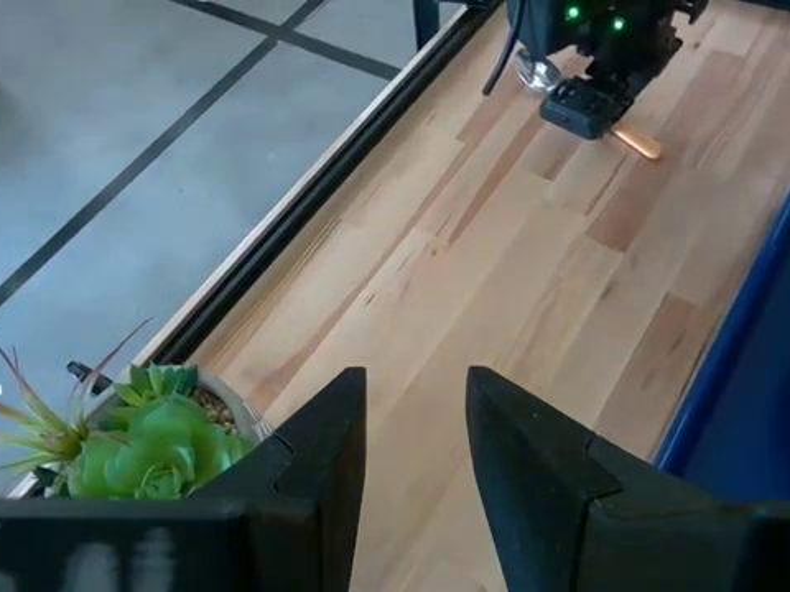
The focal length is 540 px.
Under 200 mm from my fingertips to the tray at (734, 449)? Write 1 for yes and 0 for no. 0
